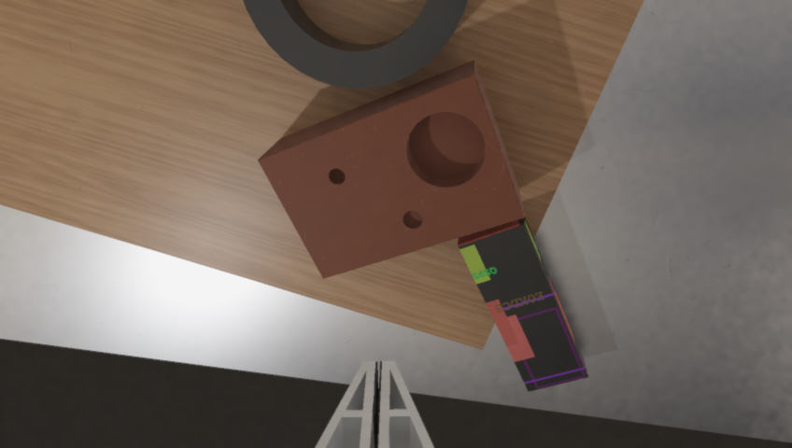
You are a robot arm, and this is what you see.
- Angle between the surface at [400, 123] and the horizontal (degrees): 0
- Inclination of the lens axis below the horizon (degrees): 62
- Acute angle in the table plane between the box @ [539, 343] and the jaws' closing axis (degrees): 65
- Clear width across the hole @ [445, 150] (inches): 1.5
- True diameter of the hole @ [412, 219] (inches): 0.4
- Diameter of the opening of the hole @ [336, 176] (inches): 0.4
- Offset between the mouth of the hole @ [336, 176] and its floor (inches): 0.2
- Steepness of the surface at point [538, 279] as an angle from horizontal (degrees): 0
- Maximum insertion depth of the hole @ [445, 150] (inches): 0.5
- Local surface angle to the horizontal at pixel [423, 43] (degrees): 0
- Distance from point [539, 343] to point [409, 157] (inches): 5.9
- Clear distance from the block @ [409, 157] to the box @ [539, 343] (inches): 0.5
